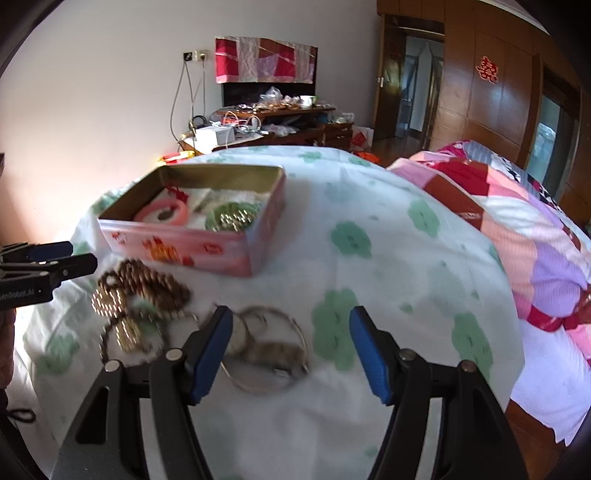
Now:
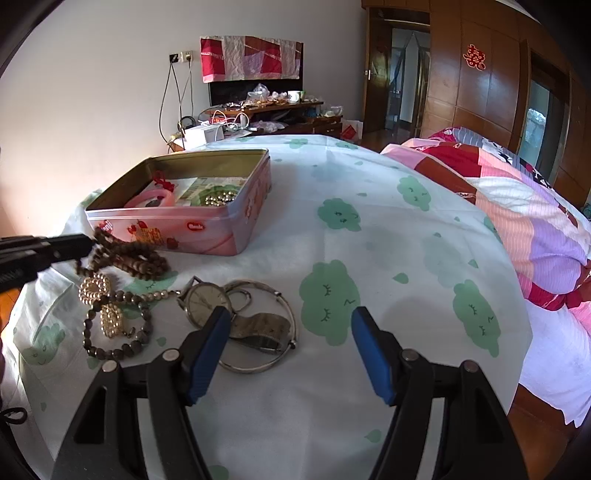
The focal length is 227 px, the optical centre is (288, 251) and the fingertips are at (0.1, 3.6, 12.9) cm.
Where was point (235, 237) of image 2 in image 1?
[251, 260]
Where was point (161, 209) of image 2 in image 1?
[178, 228]
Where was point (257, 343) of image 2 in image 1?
[271, 366]
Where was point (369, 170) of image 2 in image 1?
[381, 191]
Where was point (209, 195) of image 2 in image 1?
[224, 212]
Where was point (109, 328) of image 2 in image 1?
[126, 343]
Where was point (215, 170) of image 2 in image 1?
[229, 182]
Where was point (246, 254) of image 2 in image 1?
[261, 278]
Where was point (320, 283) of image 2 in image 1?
[331, 311]
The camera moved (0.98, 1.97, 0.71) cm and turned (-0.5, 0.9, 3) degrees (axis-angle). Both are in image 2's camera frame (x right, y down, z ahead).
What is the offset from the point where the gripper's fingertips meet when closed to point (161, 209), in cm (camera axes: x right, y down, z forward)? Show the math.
Same point in image 1: (178, 228)
Lens distortion: too large to triangulate
Depth by eye ≈ 16.0 cm
Right of the camera ≈ -10.2 cm
Down from the camera ≈ -3.4 cm
From the fingertips = (right, down, depth) - fingertips = (-10.2, -3.4, 16.0) - (0.1, 3.6, 12.9) = (-10.3, -7.0, 3.1) cm
Would the fingertips close on that exact spot? no
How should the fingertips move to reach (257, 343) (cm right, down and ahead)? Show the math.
Same point in image 1: (271, 366)
Lens distortion: too large to triangulate
Depth by eye ≈ 12.1 cm
Right of the camera ≈ -1.8 cm
Down from the camera ≈ 5.2 cm
From the fingertips = (right, down, depth) - fingertips = (-1.8, 5.2, 12.1) - (0.1, 3.6, 12.9) = (-1.9, 1.6, -0.8) cm
Would the fingertips close on that exact spot? maybe
